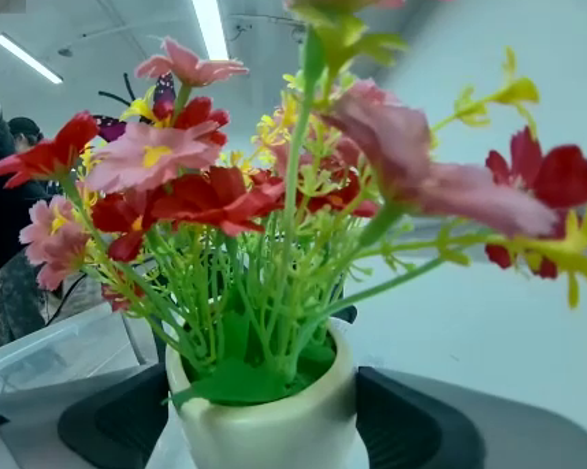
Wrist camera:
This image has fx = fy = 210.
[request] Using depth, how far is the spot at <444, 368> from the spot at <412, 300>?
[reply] approx 36.5 cm
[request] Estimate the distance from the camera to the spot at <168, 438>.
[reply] The camera is 24.5 cm from the spot at <168, 438>.
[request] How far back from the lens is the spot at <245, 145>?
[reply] That's 290.1 cm.
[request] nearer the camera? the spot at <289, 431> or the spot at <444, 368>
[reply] The spot at <289, 431> is in front.
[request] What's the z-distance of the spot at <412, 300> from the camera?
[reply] Roughly 90.7 cm from the viewpoint.
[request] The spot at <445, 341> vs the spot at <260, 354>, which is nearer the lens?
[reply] The spot at <260, 354> is closer.
